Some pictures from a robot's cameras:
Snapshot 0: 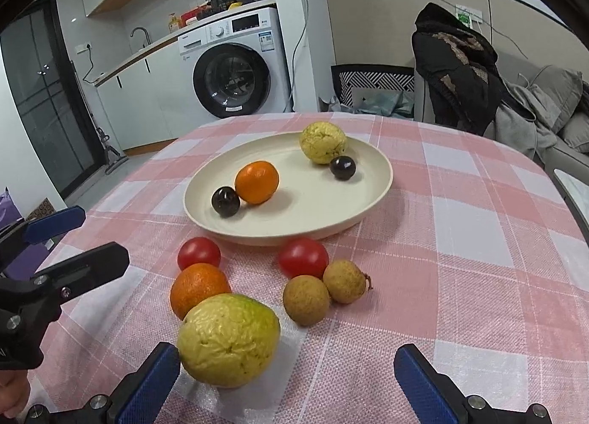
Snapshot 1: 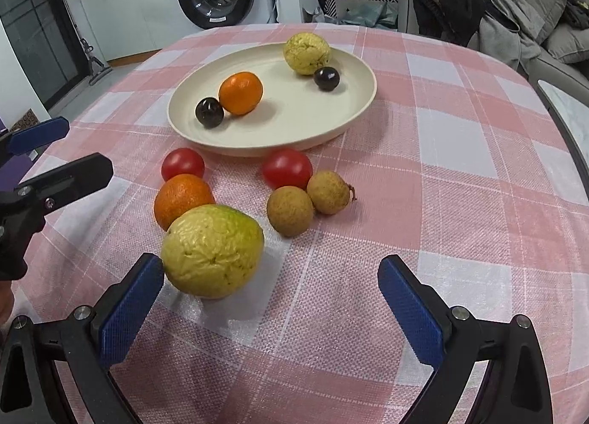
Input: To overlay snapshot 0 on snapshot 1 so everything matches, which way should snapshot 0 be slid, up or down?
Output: up
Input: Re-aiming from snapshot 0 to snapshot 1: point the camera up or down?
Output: down
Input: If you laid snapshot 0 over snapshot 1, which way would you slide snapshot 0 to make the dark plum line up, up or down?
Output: up
